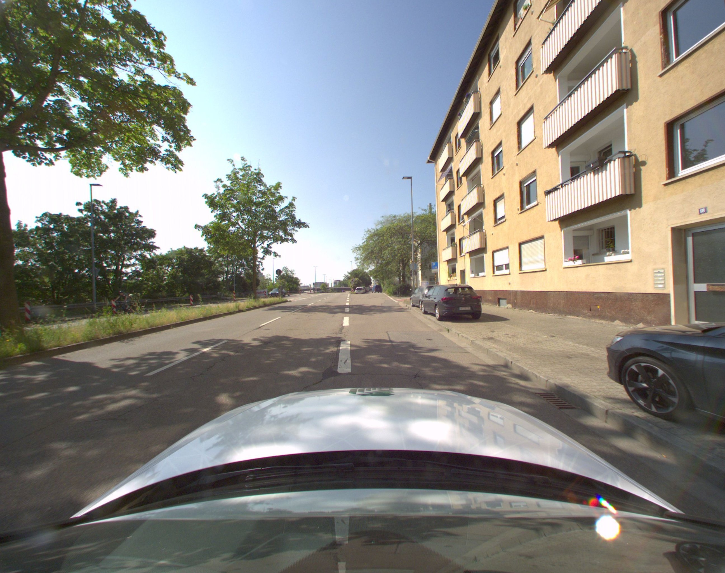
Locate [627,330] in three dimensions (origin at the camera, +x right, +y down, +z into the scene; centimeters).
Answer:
(316, 55, 330)

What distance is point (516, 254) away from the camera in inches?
518

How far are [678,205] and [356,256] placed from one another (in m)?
38.5

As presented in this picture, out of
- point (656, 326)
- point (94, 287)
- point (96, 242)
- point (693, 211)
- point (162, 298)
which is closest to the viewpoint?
point (656, 326)

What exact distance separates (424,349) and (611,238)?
815 cm

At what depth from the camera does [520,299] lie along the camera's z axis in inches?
508

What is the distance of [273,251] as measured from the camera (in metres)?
22.9

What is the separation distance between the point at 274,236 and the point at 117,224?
18.3 m

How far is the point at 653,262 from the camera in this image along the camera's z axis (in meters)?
6.79

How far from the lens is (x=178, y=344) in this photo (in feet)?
24.6

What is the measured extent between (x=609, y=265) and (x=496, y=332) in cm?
393

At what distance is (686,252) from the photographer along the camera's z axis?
628 centimetres

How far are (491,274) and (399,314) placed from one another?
20.3 ft

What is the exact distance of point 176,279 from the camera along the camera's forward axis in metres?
33.7

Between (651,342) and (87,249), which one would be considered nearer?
(651,342)

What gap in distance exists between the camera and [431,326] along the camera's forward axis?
1054cm

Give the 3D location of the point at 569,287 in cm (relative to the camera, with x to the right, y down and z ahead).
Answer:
(723, 8, 971)

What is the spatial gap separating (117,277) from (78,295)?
5.54 m

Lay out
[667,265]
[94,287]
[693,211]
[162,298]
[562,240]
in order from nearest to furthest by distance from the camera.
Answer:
[693,211], [667,265], [562,240], [94,287], [162,298]

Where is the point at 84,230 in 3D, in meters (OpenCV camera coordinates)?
(-25.74, -4.83, 24.67)

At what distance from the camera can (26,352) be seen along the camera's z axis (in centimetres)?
589

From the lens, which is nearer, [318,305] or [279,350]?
[279,350]

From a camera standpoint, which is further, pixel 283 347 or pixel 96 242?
pixel 96 242
